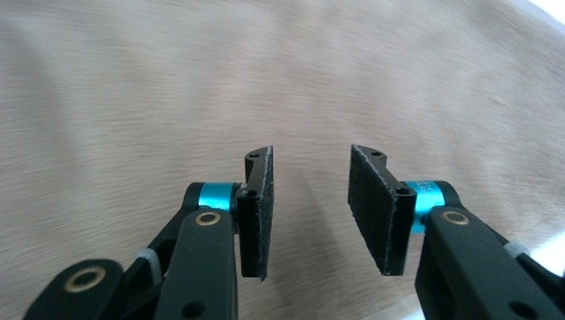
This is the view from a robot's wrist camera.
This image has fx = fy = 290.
* **camera-to-towel at (x=200, y=80) distance (centimetres):** 17.1
* **straight-line distance the point at (x=249, y=52) to the towel at (x=200, y=80) (centimetres):** 3.5
* **Euclidean the point at (x=99, y=140)–the point at (x=429, y=262) (centimetres):** 17.0
* **sensor-to-point at (x=249, y=52) distance (centimetres):** 17.7
* **camera-to-point at (x=429, y=262) distance (centimetres):** 6.9
* **the point at (x=139, y=103) depth estimate (centimetres):** 17.0
* **real distance the point at (x=139, y=103) to the point at (x=67, y=214) (centimetres):** 7.0
* **nearest pick (the point at (x=199, y=236), the point at (x=163, y=126)):** point at (x=199, y=236)
